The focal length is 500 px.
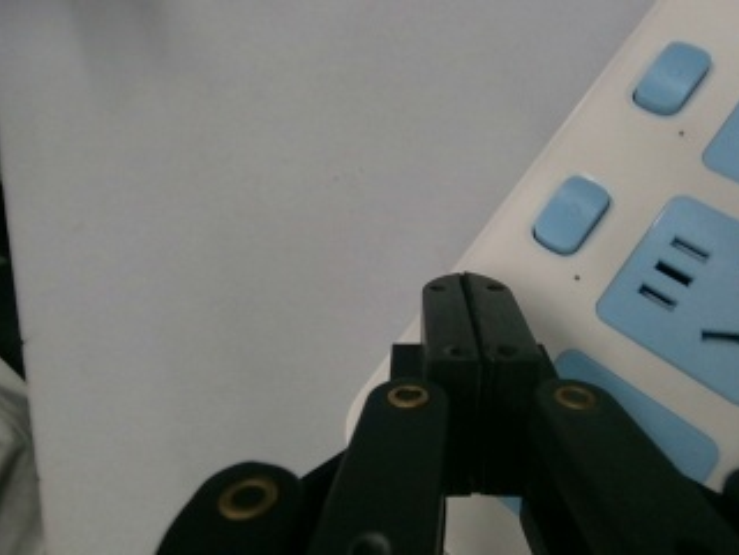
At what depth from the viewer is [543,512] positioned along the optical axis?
6.4 centimetres

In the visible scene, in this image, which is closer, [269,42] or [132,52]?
[269,42]

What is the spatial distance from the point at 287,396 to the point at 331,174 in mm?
75

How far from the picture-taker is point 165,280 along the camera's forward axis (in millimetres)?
183

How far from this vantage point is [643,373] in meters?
0.10

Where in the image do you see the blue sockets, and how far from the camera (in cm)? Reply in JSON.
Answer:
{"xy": [714, 299], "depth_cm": 9.6}

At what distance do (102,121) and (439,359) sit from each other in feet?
0.69

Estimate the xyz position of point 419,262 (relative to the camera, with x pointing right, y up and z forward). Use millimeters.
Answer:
(15, 5, 152)

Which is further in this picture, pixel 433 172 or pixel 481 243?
pixel 433 172

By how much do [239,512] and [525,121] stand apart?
14.0 centimetres

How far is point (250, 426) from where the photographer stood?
6.07 inches

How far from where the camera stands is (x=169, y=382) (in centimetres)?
16.9

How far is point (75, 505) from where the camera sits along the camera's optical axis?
0.546 feet

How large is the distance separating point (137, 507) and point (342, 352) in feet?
0.26

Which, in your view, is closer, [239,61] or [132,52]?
[239,61]

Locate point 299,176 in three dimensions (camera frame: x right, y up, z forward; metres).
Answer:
(-0.024, 0.035, 0.178)

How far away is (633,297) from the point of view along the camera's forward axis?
10.1 cm

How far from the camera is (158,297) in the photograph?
0.18 metres
